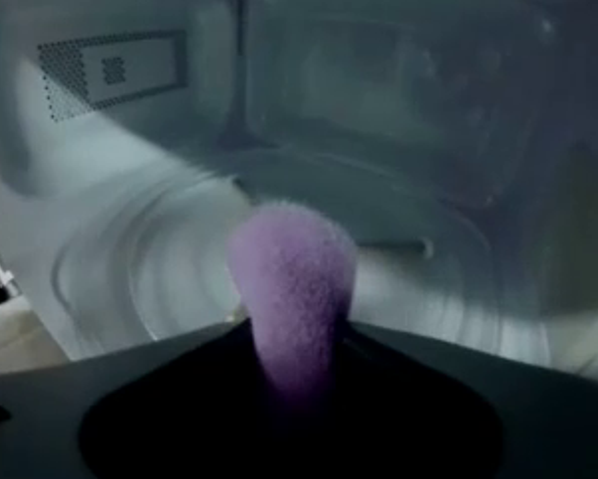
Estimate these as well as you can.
Operator: The spot at pixel (165, 72): less than 0.09 meters from camera?
A: Yes B: No
Robot: B
Operator: In the actual world, the spot at pixel (62, 50) is how far from the spot at pixel (144, 116)?
A: 0.095 meters B: 0.052 meters
Robot: A
Operator: Work out how far the spot at pixel (144, 116) is from the camera's viewpoint.
A: 0.234 meters B: 0.129 meters
Robot: A
Operator: For the spot at pixel (114, 112) and the spot at pixel (68, 82), how much farther from the camera is the first?
A: 0.046 meters B: 0.027 meters
Robot: A
Operator: What distance separates the spot at pixel (233, 28) from the camera?
A: 0.507 meters B: 0.254 meters C: 0.127 meters
Robot: B
Operator: Which is nearer to us in this shot, the spot at pixel (94, 94) or the spot at pixel (62, 50)?
A: the spot at pixel (94, 94) B: the spot at pixel (62, 50)
Robot: B
Operator: Quick check: how far is the spot at pixel (165, 72) from the spot at pixel (94, 94)?
A: 0.076 meters B: 0.122 meters
Robot: A
